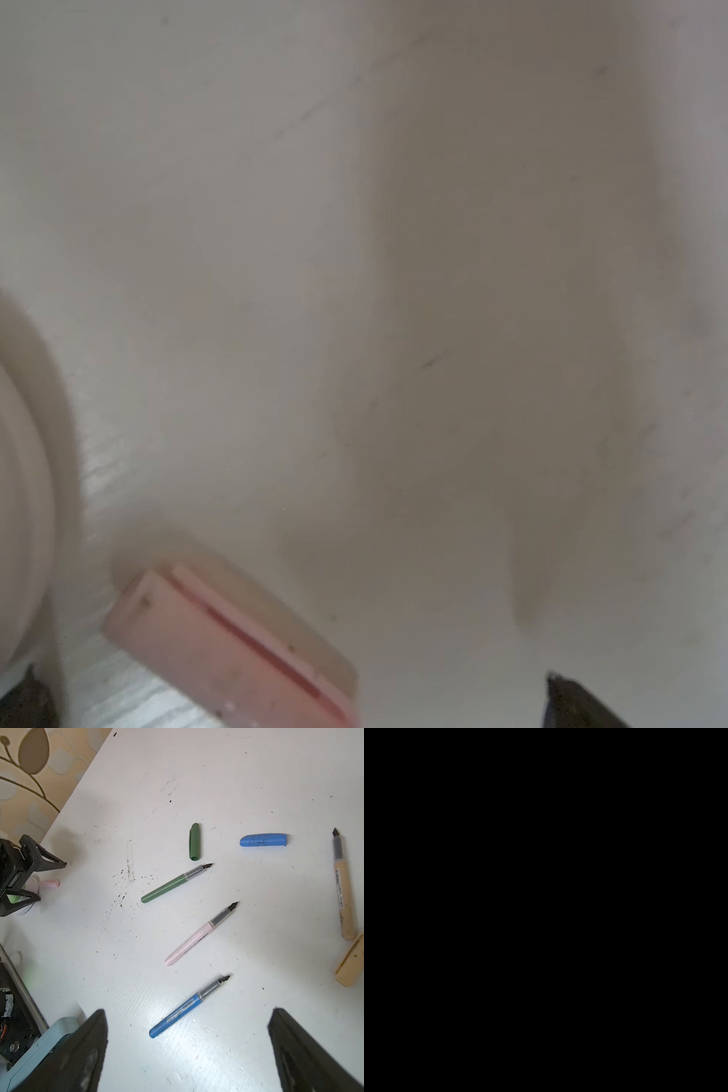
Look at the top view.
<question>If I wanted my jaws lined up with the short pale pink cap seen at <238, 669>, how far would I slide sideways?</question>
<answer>Left: 1.1 cm</answer>
